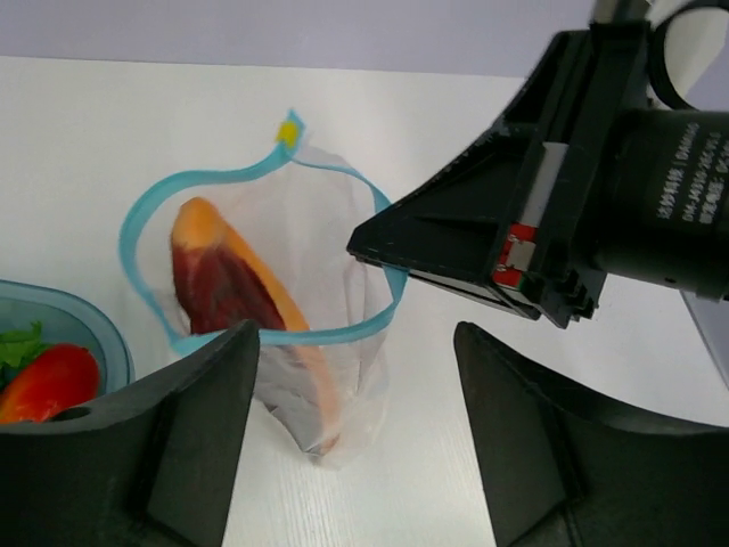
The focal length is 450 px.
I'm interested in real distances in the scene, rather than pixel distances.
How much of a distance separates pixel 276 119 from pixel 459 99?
284mm

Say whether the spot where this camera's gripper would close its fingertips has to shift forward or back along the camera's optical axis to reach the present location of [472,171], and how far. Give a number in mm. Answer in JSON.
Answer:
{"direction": "forward", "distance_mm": 27}

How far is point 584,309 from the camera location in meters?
0.17

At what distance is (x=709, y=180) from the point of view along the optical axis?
11.9 cm

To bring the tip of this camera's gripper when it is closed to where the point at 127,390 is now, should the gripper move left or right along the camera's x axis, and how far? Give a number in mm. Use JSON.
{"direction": "left", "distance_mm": 46}

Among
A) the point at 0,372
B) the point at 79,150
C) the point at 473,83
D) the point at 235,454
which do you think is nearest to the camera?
the point at 235,454

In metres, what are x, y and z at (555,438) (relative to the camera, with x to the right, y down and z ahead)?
(0.033, 0.028, 0.077)

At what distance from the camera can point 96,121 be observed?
19.28 inches

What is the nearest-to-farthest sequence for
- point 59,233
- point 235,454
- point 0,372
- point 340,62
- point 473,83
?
point 235,454, point 0,372, point 59,233, point 340,62, point 473,83

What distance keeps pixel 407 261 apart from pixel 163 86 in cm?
48.9

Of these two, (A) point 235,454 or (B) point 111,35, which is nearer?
(A) point 235,454

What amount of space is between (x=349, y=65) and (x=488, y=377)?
0.60 metres

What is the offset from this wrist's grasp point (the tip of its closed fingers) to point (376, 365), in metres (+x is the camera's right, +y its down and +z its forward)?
(0.013, 0.074, 0.325)

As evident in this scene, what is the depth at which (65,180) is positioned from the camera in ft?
1.50

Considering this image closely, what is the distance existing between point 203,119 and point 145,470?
0.53 m

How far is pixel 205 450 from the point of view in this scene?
10.0cm

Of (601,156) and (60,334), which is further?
(60,334)

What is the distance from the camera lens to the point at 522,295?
13.7cm

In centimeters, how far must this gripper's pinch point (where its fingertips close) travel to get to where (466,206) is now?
6.7

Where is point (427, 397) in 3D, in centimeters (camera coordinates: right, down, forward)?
(6.6, 12.8, 47.6)

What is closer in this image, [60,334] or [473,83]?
[60,334]

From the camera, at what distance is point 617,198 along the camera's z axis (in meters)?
0.13

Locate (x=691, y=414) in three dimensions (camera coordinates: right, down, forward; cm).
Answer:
(41.9, 17.6, 56.5)

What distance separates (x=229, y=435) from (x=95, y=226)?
0.42 metres

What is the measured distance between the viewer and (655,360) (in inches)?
22.89

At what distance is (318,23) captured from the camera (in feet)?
1.78

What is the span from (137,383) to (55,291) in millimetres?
316
